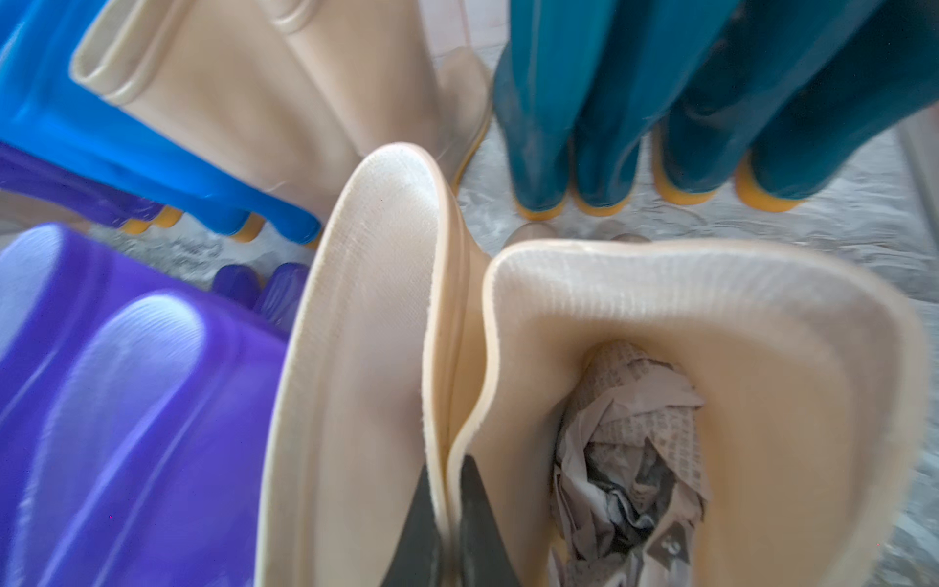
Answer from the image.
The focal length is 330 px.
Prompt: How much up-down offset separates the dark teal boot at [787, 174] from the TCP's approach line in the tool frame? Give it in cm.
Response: up by 4.6

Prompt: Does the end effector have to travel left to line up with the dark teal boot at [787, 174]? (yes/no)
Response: no

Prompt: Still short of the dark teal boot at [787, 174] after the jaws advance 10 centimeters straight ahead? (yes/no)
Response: yes

